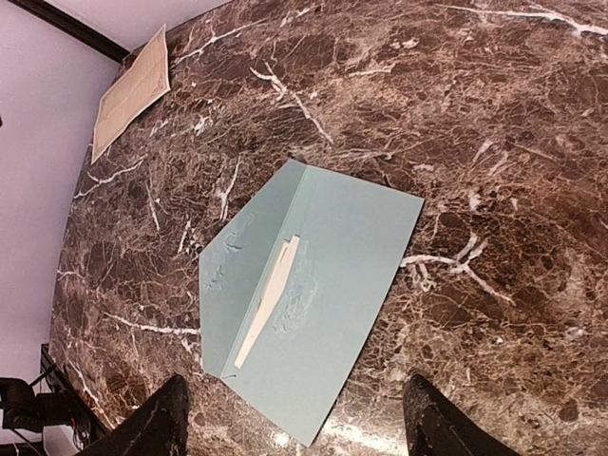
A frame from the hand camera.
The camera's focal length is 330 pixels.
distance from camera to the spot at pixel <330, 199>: 27 cm
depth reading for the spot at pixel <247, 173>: 33 cm
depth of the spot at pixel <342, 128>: 28 cm
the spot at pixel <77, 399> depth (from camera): 43 cm
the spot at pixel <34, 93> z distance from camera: 50 cm
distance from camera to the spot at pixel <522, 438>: 15 cm
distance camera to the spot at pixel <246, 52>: 38 cm
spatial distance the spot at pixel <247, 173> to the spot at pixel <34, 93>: 59 cm
